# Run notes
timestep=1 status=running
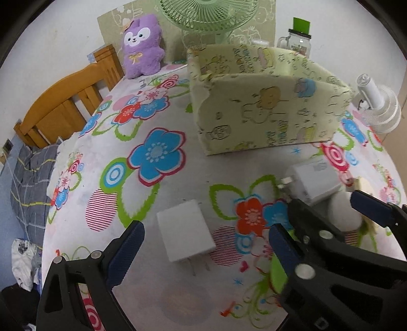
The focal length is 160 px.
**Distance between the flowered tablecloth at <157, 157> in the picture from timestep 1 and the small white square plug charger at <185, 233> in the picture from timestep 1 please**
Taking depth into account, the flowered tablecloth at <157, 157> in the picture from timestep 1 and the small white square plug charger at <185, 233> in the picture from timestep 1 are 11.1 centimeters apart.

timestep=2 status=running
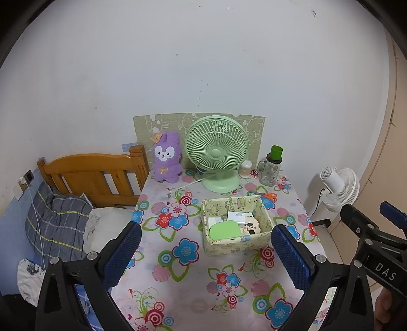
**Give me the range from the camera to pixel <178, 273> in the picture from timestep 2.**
The range from the camera to pixel <178, 273> in the picture from timestep 2 is 38.5 centimeters.

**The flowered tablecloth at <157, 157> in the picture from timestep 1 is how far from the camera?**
The distance from the camera to the flowered tablecloth at <157, 157> in the picture from timestep 1 is 19.3 centimeters.

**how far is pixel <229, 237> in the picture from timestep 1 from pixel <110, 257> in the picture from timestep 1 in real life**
Going straight from pixel <110, 257> in the picture from timestep 1 to pixel <229, 237> in the picture from timestep 1 covers 10.3 centimeters.

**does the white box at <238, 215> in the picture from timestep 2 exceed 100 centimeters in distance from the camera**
no

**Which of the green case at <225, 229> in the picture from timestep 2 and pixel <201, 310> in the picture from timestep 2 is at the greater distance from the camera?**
When the green case at <225, 229> in the picture from timestep 2 and pixel <201, 310> in the picture from timestep 2 are compared by camera distance, the farther is the green case at <225, 229> in the picture from timestep 2.

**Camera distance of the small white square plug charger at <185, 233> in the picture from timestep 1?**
The small white square plug charger at <185, 233> in the picture from timestep 1 appears at a camera distance of 11.8 centimeters.

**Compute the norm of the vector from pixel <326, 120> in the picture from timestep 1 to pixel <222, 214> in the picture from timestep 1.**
The distance separating pixel <326, 120> in the picture from timestep 1 and pixel <222, 214> in the picture from timestep 1 is roughly 16.9 centimeters.

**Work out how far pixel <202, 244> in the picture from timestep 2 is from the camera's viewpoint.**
The distance between the lens and pixel <202, 244> in the picture from timestep 2 is 46.7 centimeters.

